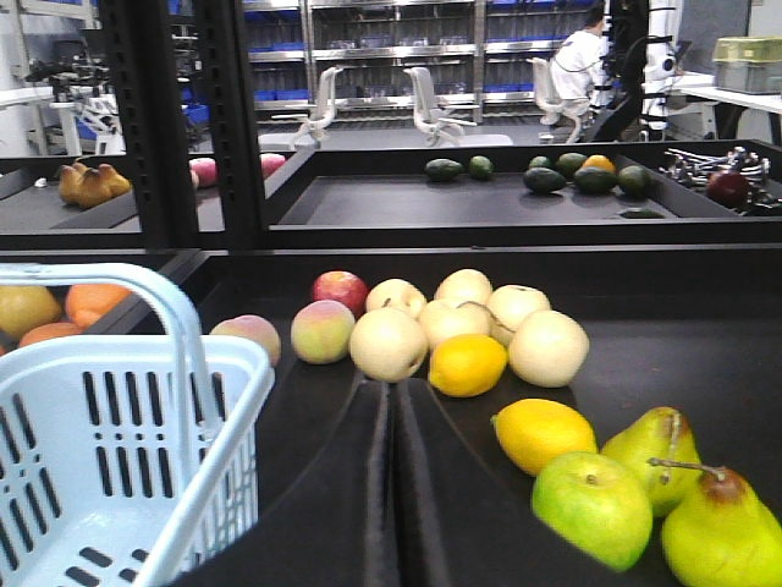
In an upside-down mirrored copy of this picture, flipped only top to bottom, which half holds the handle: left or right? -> Left
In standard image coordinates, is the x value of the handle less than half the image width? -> Yes
